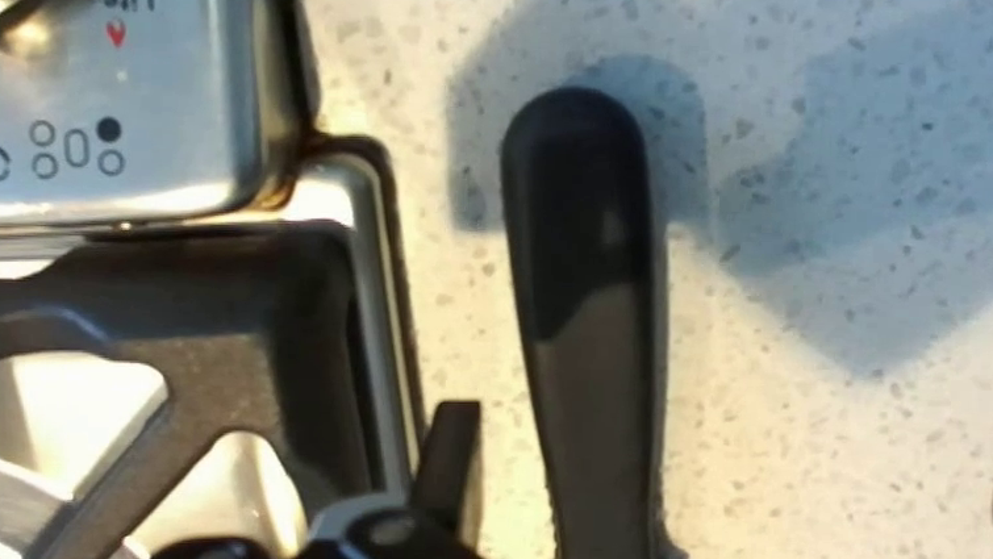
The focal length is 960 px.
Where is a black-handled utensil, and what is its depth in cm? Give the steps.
Location: (588, 341)
Endpoints: (527, 374), (660, 361)
Size in the image = sqrt((660 - 527)**2 + (374 - 361)**2) = 134 px
True size ~ 2.8 cm
Depth = focal length * true size / size in the image = 960 * 2.8 / 134 = 20.1 cm
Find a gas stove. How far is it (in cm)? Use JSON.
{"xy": [196, 282], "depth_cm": 17.6}
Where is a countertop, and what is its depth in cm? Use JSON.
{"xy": [829, 525], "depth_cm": 24.3}
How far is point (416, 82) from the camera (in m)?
0.20
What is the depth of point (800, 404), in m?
0.23
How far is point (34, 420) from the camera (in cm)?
26.0
